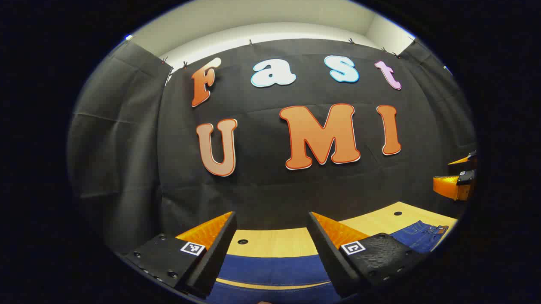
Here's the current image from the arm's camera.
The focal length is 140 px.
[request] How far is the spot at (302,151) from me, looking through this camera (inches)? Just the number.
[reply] 22.9
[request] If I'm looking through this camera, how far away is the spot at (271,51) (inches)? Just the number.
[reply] 22.4
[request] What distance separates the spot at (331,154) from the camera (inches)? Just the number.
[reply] 22.0
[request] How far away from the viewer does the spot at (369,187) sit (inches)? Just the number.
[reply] 21.8
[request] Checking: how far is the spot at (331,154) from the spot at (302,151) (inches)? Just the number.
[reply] 5.3
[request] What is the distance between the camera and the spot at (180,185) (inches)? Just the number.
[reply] 25.2
